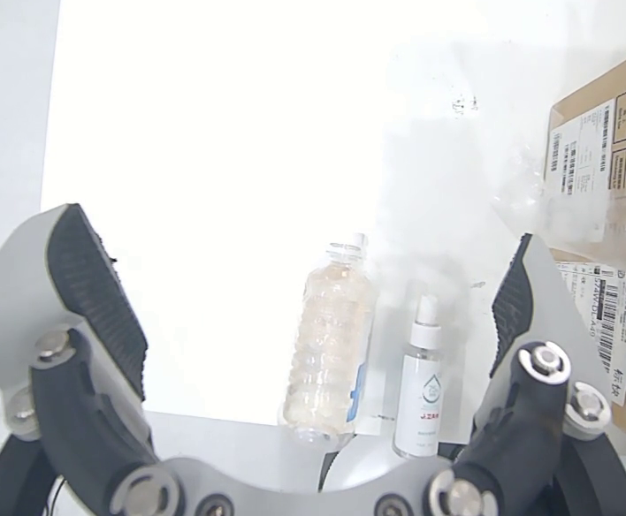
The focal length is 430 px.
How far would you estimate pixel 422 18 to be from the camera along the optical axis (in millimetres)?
377

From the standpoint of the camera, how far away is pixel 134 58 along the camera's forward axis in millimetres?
398

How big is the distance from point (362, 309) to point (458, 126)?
0.625ft

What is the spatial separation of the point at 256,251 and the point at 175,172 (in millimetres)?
111

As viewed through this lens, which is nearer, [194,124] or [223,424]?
[194,124]

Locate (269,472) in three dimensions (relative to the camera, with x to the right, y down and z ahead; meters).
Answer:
(-0.105, 0.515, 1.056)

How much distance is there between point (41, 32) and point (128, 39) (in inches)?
34.80

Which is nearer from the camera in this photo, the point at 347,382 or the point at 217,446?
the point at 347,382

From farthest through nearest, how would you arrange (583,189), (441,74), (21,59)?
(21,59), (441,74), (583,189)

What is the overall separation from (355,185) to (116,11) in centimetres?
29.8

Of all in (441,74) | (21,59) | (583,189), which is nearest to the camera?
(583,189)

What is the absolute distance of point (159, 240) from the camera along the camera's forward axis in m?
0.411

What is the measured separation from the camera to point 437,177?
38.9 cm

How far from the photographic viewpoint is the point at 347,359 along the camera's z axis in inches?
14.32

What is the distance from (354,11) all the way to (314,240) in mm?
222

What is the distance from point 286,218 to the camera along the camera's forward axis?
0.402m

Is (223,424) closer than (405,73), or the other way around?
(405,73)

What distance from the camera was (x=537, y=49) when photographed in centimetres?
37.2

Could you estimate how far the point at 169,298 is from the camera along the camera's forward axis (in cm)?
41.5

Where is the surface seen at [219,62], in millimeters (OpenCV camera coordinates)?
(-91, -190, 393)

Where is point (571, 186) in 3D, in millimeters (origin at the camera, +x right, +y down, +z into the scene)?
(205, -56, 327)

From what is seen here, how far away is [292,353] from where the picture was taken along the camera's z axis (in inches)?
15.03

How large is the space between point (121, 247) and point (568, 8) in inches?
19.09
